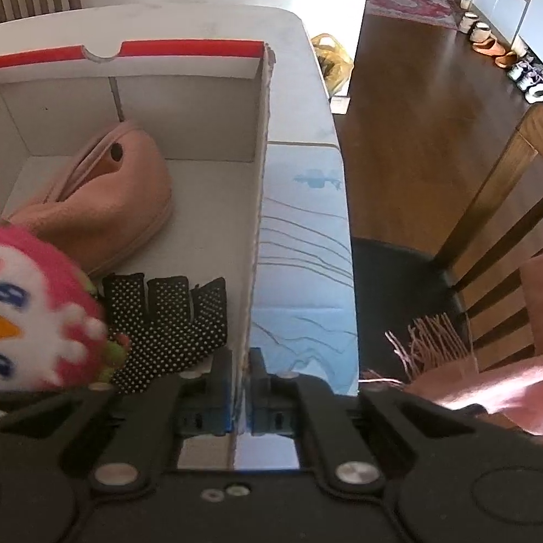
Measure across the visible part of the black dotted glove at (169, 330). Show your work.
Physical span ≈ 6.0 cm
Endpoints: (125, 334), (226, 325)
Span in pixels = √((226 − 125)² + (334 − 325)²) = 101 px
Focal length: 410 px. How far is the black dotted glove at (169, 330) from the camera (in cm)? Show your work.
Depth = focal length × physical span ÷ span in pixels = 410 × 6.0 ÷ 101 = 24.4 cm
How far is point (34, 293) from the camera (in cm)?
13.1
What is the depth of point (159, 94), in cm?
26.2
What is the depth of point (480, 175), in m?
1.314
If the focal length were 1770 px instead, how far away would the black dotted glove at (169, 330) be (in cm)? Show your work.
Depth = focal length × physical span ÷ span in pixels = 1770 × 6.0 ÷ 101 = 105.1 cm
